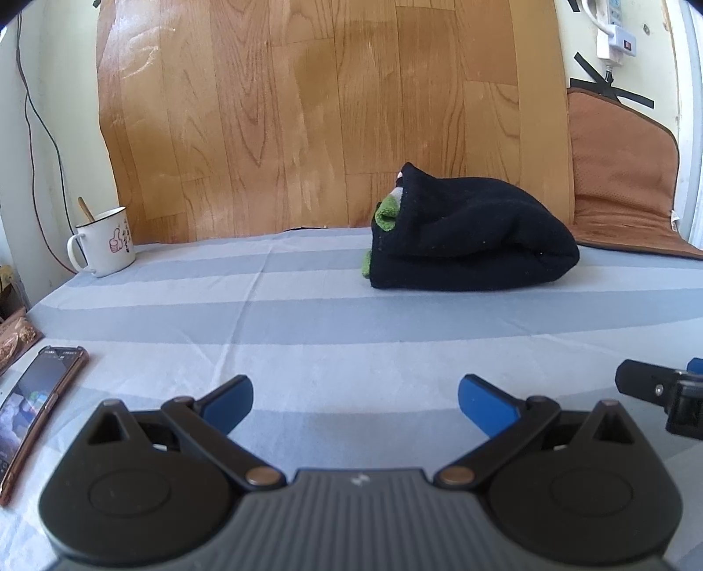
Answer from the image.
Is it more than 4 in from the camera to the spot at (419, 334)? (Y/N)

Y

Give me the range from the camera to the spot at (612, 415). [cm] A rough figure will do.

About 7 cm

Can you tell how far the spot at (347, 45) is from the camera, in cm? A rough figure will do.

About 34 cm

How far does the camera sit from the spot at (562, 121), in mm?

About 373 mm

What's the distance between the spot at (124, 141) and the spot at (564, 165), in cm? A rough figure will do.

About 71 cm

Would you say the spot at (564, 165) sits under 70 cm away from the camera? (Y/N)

Y

